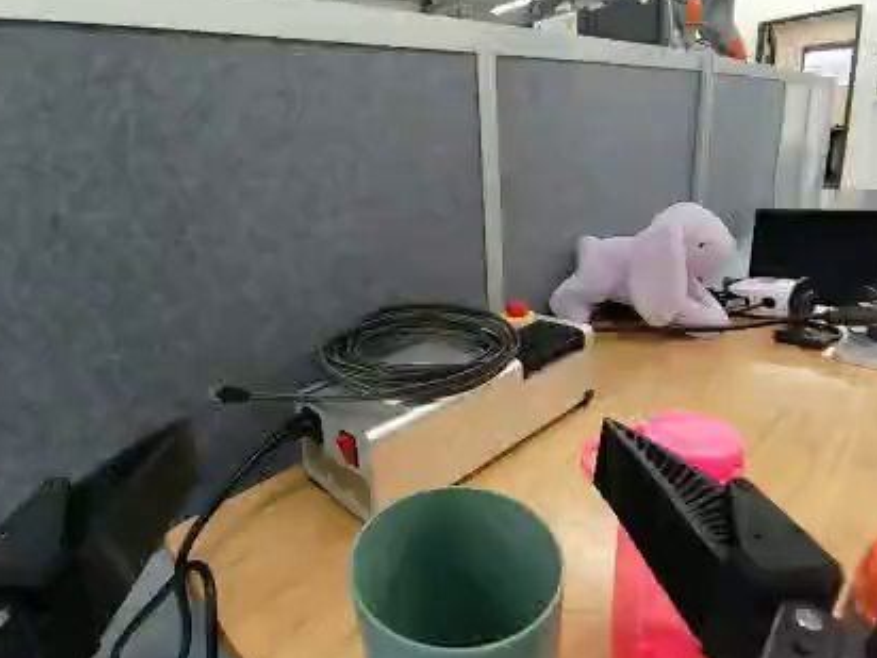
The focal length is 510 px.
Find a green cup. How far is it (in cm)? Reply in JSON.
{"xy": [456, 571], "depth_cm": 25.5}
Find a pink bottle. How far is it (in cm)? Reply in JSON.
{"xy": [656, 650], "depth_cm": 28.3}
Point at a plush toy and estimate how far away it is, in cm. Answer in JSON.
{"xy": [650, 271], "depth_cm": 77.0}
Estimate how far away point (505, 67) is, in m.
0.743
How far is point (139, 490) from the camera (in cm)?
14.2
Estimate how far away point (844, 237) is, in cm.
115.0
